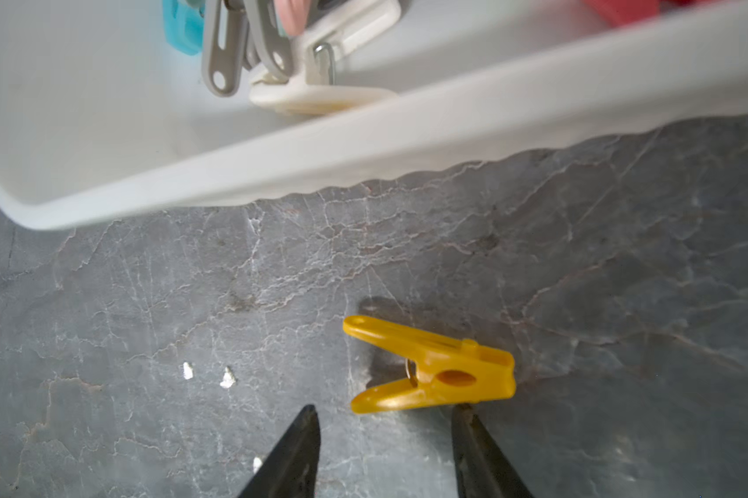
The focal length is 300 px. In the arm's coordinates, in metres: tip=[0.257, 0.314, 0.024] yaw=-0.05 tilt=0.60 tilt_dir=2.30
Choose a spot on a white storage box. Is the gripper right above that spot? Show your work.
White storage box: pixel (102, 134)
Going straight down, the gripper lands at: (387, 415)
Error right in the picture ≈ -0.090 m
Error up in the picture ≈ 0.088 m
Picture right, in the arm's axes = (cos(yaw), sin(yaw)) = (cos(-0.05), sin(-0.05)) = (0.999, -0.050)
Picture up, in the arm's axes = (-sin(yaw), cos(yaw)) = (0.050, 0.999)
Move = error right × picture right + error up × picture up = -0.090 × (0.999, -0.050) + 0.088 × (0.050, 0.999) = (-0.086, 0.092) m
Target = tip + move = (0.257, 0.314) + (-0.086, 0.092) = (0.171, 0.406) m
Length of the move = √((-0.086)² + 0.092²) = 0.126 m
Lined up (within 0.02 m)? 0.126 ≥ 0.02, so no
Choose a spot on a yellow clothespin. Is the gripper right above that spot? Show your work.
Yellow clothespin: pixel (465, 371)
Going straight down, the gripper lands at: (387, 415)
Error right in the picture ≈ 0.025 m
Error up in the picture ≈ 0.019 m
Picture right, in the arm's axes = (cos(yaw), sin(yaw)) = (cos(-0.05), sin(-0.05)) = (0.999, -0.050)
Picture up, in the arm's axes = (-sin(yaw), cos(yaw)) = (0.050, 0.999)
Move = error right × picture right + error up × picture up = 0.025 × (0.999, -0.050) + 0.019 × (0.050, 0.999) = (0.026, 0.018) m
Target = tip + move = (0.257, 0.314) + (0.026, 0.018) = (0.283, 0.332) m
Length of the move = √(0.026² + 0.018²) = 0.032 m
Lined up (within 0.02 m)? 0.032 ≥ 0.02, so no
